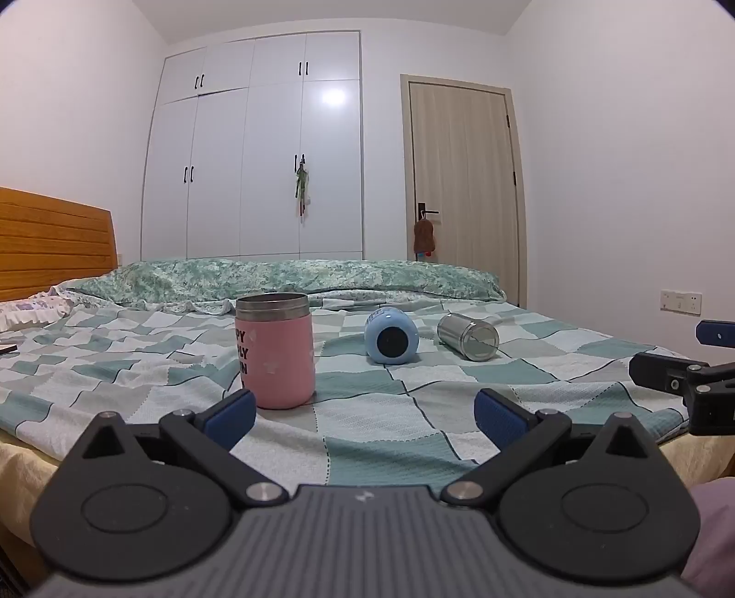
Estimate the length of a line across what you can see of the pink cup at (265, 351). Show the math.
Real span: about 7.9 cm
Edges: (238, 354), (312, 347)
Span in pixels = sqrt((312 - 238)^2 + (354 - 347)^2) = 74 px
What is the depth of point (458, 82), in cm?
227.2
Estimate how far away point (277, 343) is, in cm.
32.9
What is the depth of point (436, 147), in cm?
231.6
